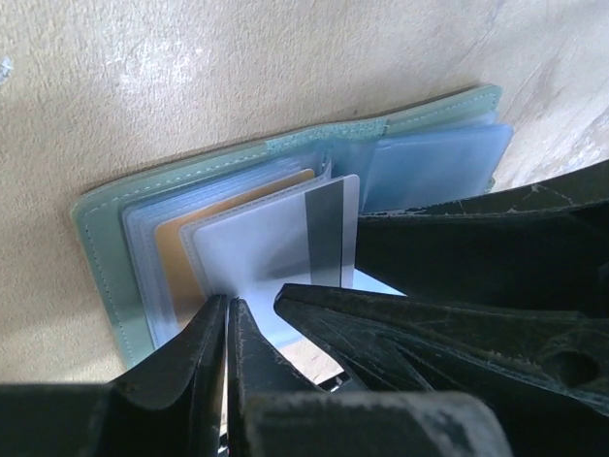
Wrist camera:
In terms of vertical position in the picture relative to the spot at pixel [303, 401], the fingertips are further up.
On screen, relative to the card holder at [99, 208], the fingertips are lower.
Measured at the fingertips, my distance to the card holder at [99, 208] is 59 mm.
